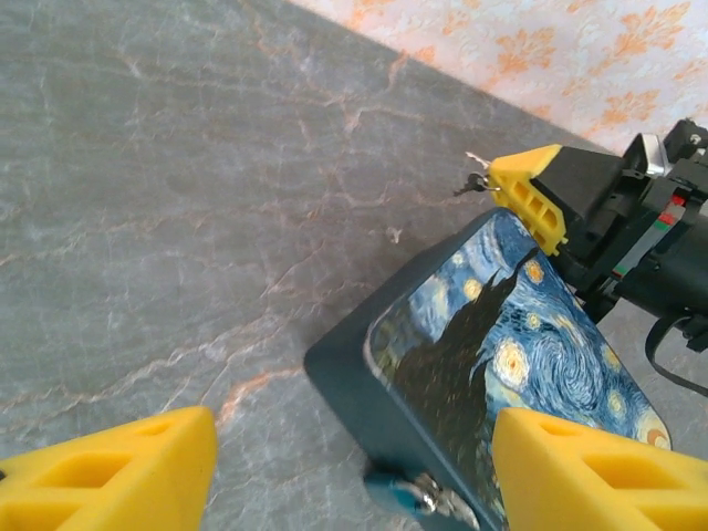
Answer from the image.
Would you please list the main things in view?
A painted box, a padlock, keys, a black robot arm and yellow gripper fingers

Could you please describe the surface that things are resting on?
A grey, marble-patterned surface with pale veins

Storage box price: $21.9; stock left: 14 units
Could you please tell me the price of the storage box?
$21.9

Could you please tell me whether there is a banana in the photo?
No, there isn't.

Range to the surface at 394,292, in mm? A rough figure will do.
209

